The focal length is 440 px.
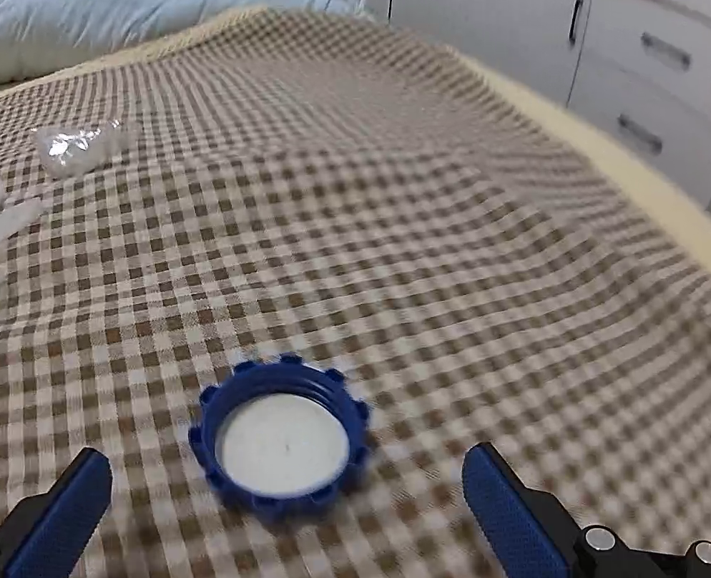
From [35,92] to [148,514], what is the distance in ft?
1.812

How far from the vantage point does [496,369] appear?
0.548 ft

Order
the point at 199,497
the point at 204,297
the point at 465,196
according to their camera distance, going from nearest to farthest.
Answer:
1. the point at 199,497
2. the point at 204,297
3. the point at 465,196

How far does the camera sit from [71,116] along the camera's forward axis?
334 millimetres

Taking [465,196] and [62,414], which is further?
[465,196]

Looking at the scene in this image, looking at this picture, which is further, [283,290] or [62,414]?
[283,290]

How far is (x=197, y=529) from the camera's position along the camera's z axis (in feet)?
0.348

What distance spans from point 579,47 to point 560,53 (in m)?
0.062

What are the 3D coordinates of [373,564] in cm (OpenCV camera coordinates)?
(0.7, 7.6, 10.6)

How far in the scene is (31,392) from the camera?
0.126 metres

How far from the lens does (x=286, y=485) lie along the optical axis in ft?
0.395

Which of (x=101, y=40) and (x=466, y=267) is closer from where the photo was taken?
(x=466, y=267)

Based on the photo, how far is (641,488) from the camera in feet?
0.427

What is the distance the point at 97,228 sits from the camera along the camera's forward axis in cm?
19.0

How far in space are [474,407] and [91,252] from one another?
178 millimetres

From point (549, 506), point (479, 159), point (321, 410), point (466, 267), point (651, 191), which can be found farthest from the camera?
point (651, 191)

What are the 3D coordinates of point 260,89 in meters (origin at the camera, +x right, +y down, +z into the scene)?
(-0.081, -0.187, 0.373)

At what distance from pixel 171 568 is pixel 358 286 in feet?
0.433

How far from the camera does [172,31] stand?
513 mm

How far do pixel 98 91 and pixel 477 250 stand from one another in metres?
0.430

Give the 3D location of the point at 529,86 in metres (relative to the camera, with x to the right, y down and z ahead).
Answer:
(0.474, -0.534, 1.014)

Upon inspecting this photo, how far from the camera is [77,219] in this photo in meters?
0.190

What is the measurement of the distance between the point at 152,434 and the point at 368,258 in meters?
0.122
